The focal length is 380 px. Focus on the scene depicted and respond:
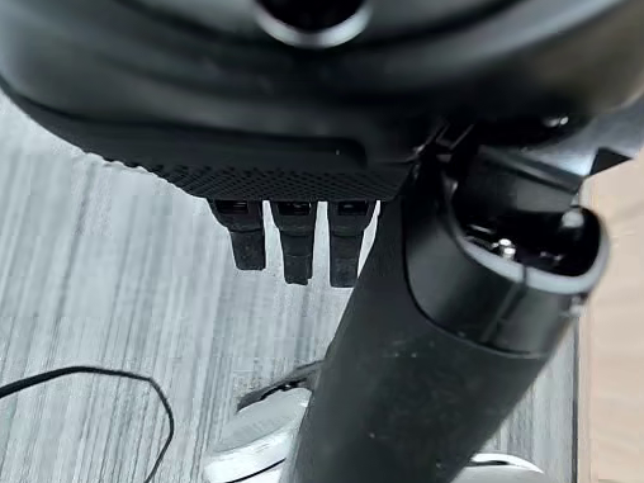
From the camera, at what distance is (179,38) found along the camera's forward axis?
0.047 m

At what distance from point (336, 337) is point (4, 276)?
647 mm

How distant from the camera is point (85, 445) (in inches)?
20.43

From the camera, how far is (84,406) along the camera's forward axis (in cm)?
53.0

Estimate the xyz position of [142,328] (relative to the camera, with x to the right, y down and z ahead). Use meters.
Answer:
(-0.261, 0.129, 0.563)

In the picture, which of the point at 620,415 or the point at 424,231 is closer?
the point at 424,231

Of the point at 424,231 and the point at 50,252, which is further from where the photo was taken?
the point at 50,252

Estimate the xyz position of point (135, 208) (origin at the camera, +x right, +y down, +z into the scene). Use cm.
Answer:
(-28.6, -4.9, 60.6)

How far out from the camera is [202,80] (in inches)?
2.01

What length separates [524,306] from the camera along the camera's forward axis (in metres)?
0.058

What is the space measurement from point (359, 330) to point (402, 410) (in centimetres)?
1.9

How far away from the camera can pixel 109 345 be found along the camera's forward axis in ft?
1.813

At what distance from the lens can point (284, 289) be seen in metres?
0.605

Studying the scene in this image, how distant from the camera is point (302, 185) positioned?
8.2 centimetres

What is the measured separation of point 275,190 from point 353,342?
0.126ft

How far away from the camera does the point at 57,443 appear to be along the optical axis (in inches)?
20.31

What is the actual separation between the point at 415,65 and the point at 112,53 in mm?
37

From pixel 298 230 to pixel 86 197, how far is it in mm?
578

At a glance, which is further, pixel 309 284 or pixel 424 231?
pixel 309 284

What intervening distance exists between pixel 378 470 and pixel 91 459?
60.0 cm

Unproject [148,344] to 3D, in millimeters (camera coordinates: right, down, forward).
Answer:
(-251, 150, 559)
